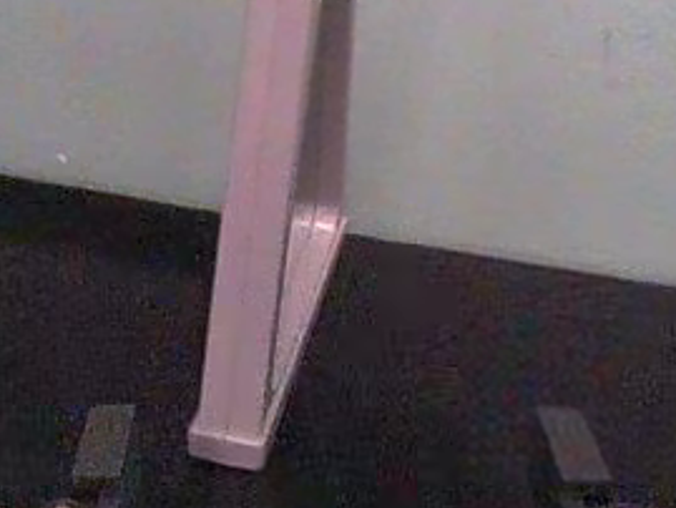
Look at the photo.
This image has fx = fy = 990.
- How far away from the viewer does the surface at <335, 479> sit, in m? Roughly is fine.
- Approximately 0.34 metres.
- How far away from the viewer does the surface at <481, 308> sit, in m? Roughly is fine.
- Approximately 0.43 metres.
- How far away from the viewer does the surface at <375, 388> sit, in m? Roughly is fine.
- Approximately 0.38 metres.
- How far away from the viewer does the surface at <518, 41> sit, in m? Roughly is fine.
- Approximately 0.43 metres.
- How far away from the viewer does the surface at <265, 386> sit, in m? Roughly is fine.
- Approximately 0.33 metres.
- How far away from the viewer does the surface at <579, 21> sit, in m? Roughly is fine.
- Approximately 0.42 metres.
